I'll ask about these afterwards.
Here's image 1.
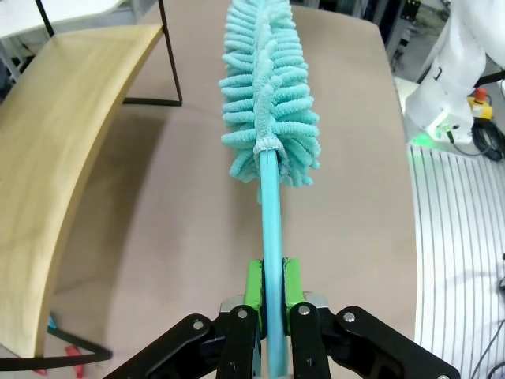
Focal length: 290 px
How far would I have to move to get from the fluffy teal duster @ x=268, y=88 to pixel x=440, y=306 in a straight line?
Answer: around 547 millimeters
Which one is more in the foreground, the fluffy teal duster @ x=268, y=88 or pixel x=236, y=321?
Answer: pixel x=236, y=321
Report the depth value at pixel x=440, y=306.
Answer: around 458 millimeters
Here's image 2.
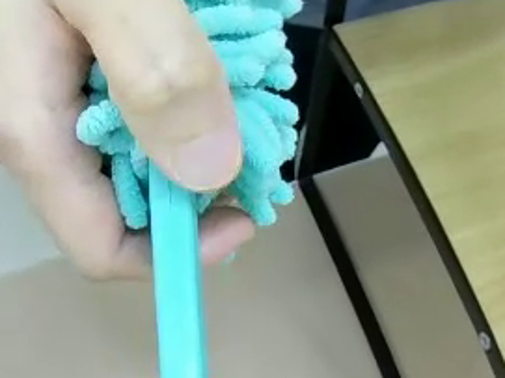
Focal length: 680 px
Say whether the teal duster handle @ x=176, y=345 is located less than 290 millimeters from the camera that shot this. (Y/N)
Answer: Y
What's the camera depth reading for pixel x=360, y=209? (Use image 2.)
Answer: around 457 millimeters
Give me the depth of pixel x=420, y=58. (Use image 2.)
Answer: around 314 millimeters
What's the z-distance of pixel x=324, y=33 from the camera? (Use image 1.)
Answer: around 574 millimeters
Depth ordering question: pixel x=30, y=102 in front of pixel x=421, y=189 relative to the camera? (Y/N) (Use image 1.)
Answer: Y
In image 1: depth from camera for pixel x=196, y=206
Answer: around 383 millimeters
